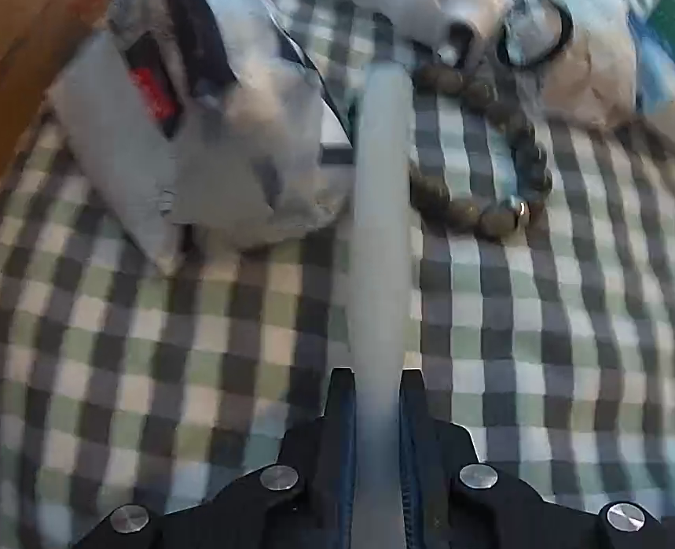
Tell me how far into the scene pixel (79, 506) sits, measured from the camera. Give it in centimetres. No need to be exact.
10 centimetres
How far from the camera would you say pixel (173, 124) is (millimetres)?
134 millimetres
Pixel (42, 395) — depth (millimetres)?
111 millimetres
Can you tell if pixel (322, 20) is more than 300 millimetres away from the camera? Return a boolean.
false
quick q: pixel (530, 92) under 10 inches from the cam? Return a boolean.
true
